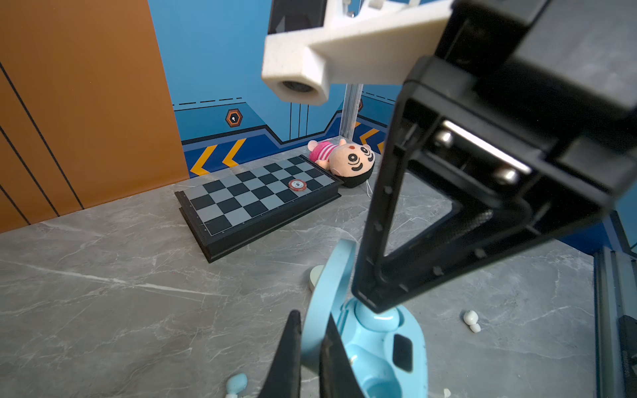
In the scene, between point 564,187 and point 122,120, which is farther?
point 122,120

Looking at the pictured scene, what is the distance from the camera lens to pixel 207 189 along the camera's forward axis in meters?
0.450

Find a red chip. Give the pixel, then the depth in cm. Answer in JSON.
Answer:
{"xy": [297, 185], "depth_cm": 48.9}

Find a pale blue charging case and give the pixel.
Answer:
(386, 347)

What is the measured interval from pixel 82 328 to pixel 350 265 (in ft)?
1.190

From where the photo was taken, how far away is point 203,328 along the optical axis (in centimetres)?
28.5

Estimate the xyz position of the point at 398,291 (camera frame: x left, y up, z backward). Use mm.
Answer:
(-36, -37, -92)

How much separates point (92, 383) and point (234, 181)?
0.333 metres

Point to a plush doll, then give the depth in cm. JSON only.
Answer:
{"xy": [344, 158], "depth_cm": 53.3}

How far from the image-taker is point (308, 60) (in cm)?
10.3

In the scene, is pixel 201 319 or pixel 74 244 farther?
pixel 74 244

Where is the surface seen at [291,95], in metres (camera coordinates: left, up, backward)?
(0.011, 0.054, -0.128)

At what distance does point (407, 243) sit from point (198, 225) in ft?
1.161

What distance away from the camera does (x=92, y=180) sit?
0.438m

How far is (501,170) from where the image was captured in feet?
0.230

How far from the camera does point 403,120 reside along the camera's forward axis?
0.255ft

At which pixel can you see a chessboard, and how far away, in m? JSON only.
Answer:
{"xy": [254, 196], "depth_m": 0.446}

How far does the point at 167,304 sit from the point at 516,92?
386 millimetres

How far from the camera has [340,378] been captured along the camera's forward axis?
61 mm

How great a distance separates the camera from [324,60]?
107 mm

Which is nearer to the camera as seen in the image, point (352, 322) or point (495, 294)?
point (352, 322)

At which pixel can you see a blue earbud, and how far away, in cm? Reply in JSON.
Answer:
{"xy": [377, 318], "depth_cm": 10.2}
